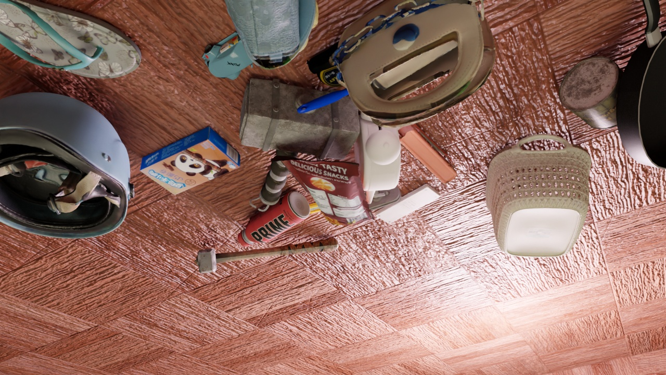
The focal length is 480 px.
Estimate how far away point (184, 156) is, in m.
0.819
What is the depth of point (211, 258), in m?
1.050
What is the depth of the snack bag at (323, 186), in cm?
77.4
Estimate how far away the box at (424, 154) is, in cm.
85.4
